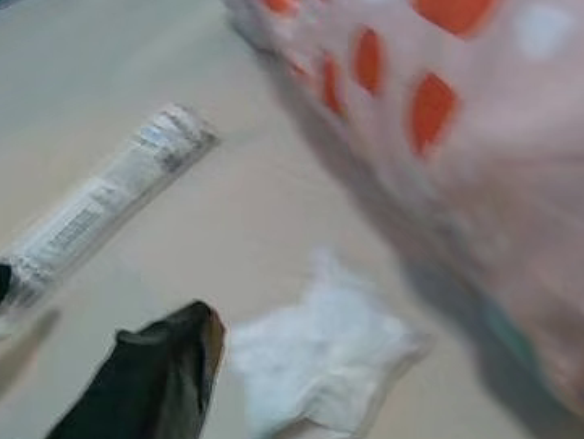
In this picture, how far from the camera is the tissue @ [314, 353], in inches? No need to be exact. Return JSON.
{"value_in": 8}
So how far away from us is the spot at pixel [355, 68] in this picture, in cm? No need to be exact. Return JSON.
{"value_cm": 19}
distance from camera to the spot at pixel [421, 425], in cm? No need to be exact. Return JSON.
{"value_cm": 17}
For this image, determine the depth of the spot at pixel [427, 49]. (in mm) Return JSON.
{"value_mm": 149}
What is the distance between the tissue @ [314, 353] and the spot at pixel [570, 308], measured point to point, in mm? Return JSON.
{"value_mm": 97}
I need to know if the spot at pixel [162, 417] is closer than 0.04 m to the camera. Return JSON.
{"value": false}
